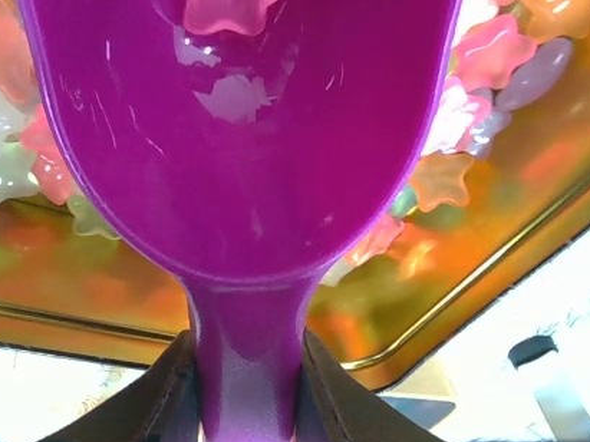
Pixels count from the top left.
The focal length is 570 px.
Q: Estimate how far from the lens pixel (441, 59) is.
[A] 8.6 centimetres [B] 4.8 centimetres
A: [A]
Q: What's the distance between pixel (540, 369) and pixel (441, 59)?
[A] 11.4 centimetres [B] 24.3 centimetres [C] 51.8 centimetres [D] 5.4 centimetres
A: [B]
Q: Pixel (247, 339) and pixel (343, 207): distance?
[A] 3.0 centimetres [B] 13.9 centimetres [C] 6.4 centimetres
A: [A]
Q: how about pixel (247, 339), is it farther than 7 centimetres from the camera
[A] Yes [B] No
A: [A]
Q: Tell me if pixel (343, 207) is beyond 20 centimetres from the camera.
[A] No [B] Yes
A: [A]
